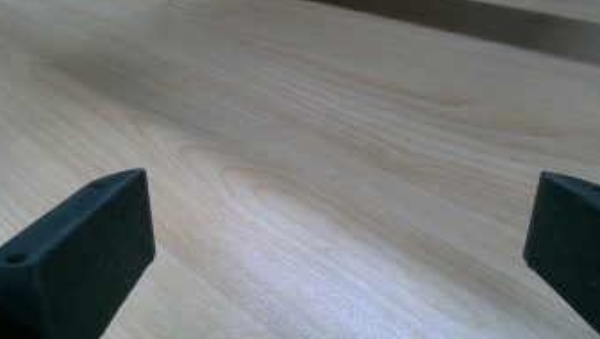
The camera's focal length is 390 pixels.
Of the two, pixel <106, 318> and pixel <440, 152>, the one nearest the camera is pixel <106, 318>.
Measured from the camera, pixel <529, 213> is 8.9 inches away.
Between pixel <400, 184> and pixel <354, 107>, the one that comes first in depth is pixel <400, 184>.
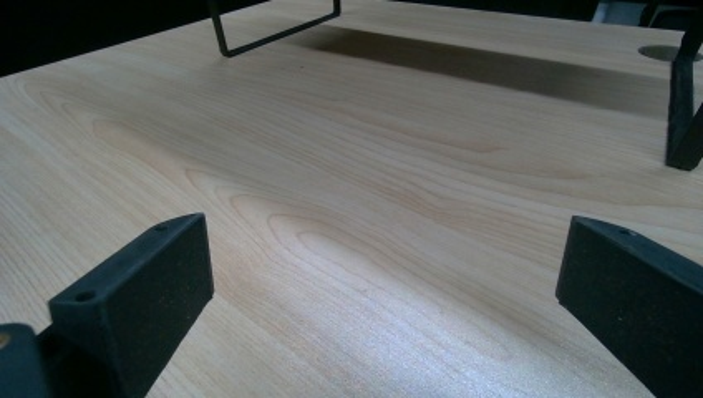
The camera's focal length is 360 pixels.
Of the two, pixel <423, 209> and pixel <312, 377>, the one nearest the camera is pixel <312, 377>.
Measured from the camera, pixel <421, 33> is 23.4 inches away.
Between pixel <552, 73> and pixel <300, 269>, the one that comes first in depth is pixel <300, 269>.
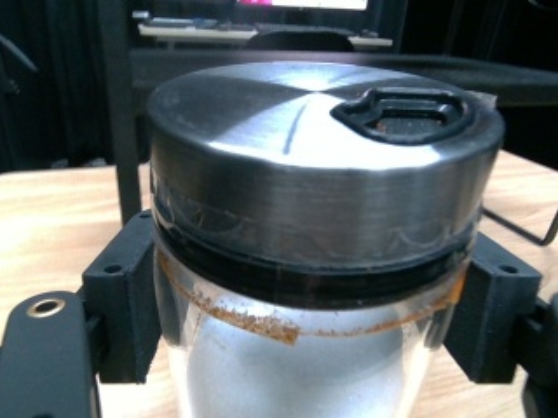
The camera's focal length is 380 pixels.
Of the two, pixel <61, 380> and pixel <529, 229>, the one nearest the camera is pixel <61, 380>.
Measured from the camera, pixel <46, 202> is 16.6 inches away.
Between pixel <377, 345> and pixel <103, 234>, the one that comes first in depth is pixel <377, 345>.
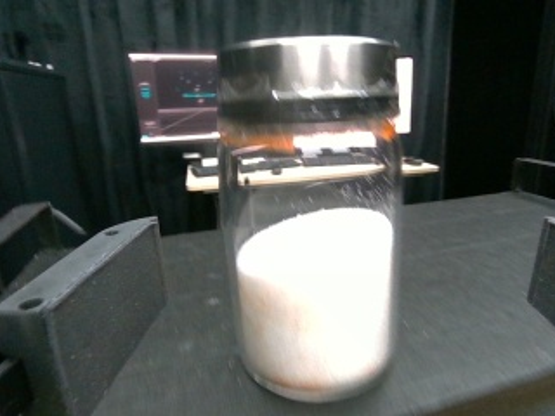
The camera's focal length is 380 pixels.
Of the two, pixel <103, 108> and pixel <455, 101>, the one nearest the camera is pixel <455, 101>.
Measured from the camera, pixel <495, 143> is 54.2 inches away.
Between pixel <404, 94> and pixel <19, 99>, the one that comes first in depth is pixel <19, 99>.
